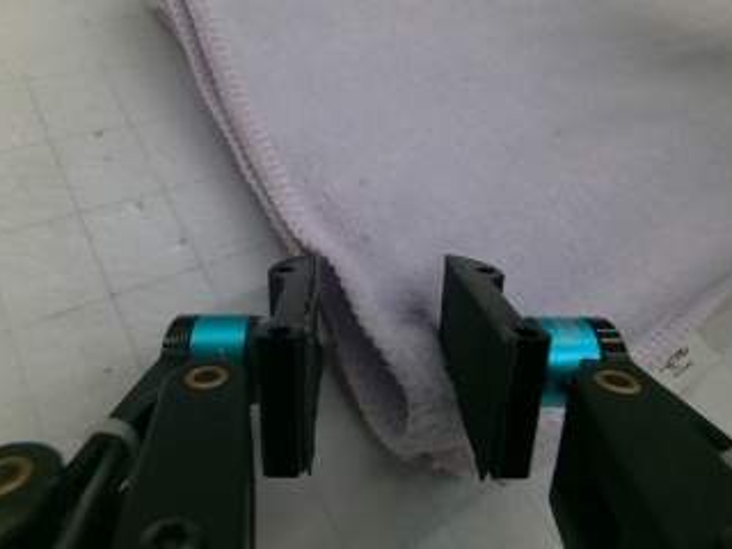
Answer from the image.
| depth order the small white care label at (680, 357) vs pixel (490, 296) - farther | the small white care label at (680, 357) |
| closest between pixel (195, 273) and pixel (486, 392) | pixel (486, 392) |
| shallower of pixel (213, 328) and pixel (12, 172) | pixel (213, 328) |
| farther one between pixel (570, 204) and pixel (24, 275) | pixel (570, 204) |
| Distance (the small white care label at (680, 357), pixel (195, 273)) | 13 centimeters |
